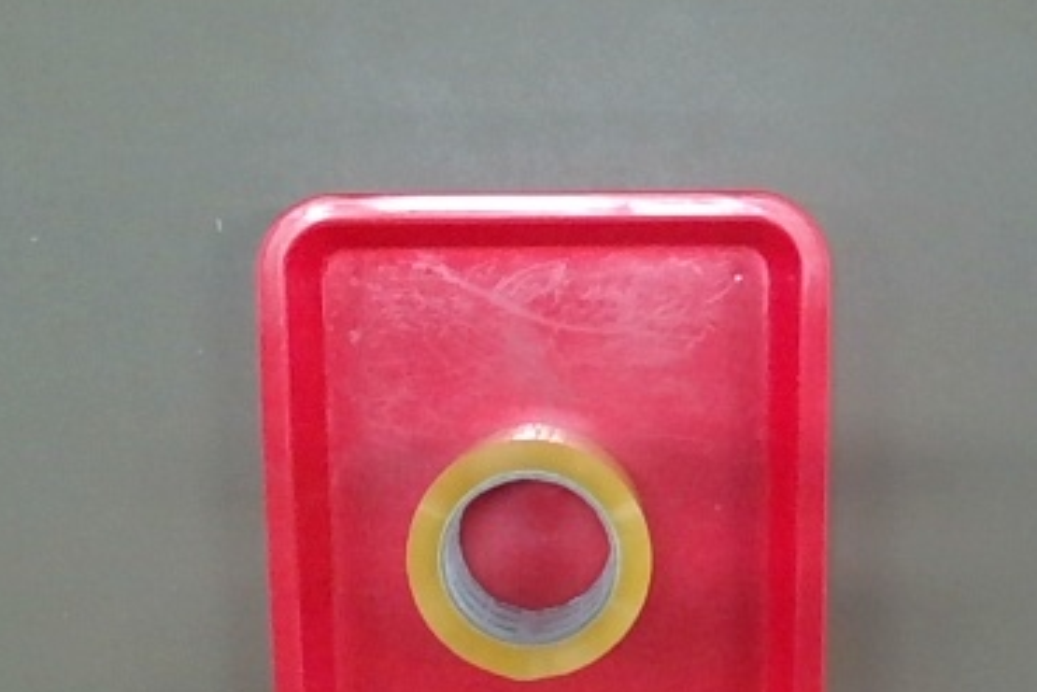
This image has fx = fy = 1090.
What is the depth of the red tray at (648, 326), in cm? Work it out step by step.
True span ≈ 26.6 cm
Opposite edges: (270, 535), (825, 535)
Span in pixels = 825 - 270 = 555 px
Distance = focal length · true span / span in pixels = 1090 · 26.6 / 555 = 52.2 cm
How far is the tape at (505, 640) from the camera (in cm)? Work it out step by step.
True span ≈ 11.3 cm
Opposite edges: (475, 446), (584, 664)
Span in pixels = √((584 - 475)² + (664 - 446)²) = 244 px
Distance = focal length · true span / span in pixels = 1090 · 11.3 / 244 = 50.5 cm
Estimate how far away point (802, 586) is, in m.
0.527
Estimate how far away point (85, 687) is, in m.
0.551
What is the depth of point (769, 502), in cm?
54.3
